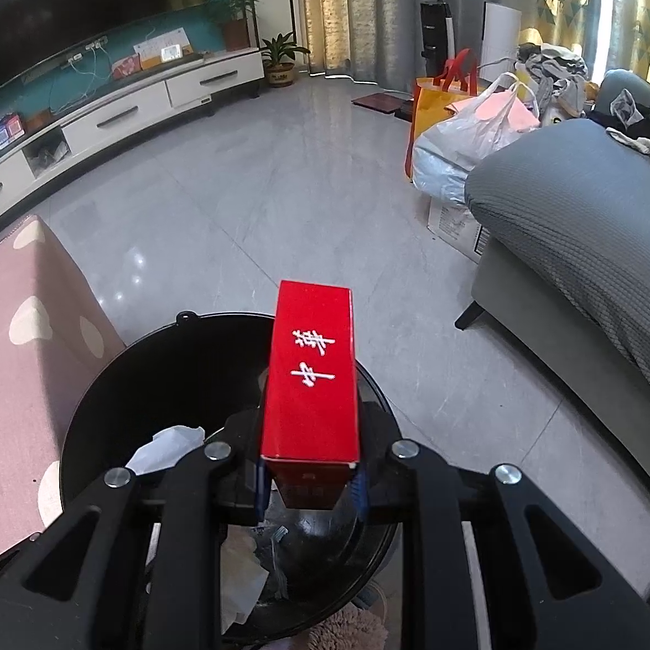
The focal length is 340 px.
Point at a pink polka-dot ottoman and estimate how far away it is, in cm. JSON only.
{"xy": [30, 331], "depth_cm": 25.0}
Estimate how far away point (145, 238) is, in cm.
101.4
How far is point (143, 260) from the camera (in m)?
0.943
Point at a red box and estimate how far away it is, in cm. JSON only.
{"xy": [310, 418], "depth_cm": 8.4}
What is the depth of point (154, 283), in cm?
87.5
